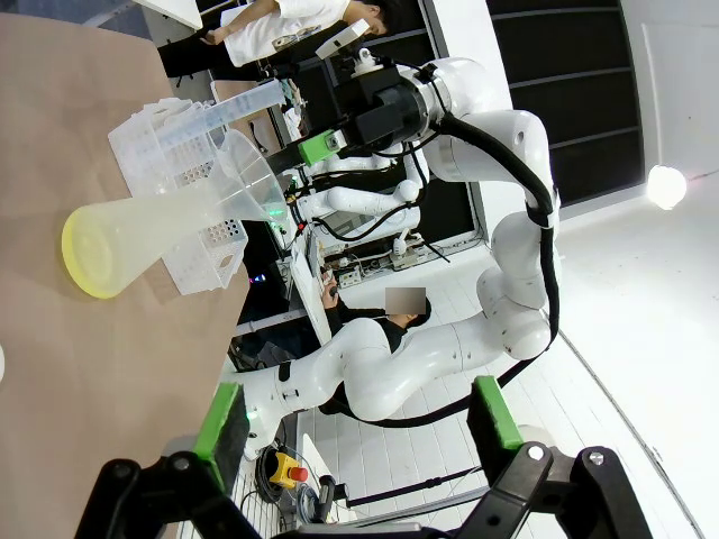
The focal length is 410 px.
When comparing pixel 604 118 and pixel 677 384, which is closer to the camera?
pixel 677 384

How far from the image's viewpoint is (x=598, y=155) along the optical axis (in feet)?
13.883

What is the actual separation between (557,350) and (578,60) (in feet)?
10.856

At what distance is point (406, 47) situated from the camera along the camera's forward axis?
3.850 metres

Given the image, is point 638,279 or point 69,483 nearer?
point 69,483

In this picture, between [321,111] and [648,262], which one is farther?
[321,111]

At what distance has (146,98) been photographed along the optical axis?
0.599m

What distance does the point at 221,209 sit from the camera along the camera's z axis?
361 millimetres

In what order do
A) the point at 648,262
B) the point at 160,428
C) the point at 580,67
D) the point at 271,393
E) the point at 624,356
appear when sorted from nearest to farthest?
the point at 160,428 → the point at 271,393 → the point at 624,356 → the point at 648,262 → the point at 580,67

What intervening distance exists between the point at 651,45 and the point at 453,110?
4.883 meters

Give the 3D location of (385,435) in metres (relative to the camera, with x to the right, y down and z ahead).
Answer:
(0.199, 1.126, 2.751)

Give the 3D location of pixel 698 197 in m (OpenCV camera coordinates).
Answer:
(4.108, -0.972, 3.596)

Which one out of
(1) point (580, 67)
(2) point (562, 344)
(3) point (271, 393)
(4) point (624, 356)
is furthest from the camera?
(1) point (580, 67)

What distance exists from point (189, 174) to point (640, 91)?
533.3 cm

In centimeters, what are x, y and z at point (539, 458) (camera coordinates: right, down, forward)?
(4.7, 4.7, 9.1)

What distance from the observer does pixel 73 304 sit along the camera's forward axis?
1.079ft

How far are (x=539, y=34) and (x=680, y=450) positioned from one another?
410.2 centimetres

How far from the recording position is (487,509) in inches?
3.03

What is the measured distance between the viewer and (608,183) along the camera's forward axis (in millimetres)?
4419

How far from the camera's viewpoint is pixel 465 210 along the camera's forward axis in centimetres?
485.8

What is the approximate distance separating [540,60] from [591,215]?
1.919 m

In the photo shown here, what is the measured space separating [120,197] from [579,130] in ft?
16.151

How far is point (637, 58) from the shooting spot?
3.534 meters
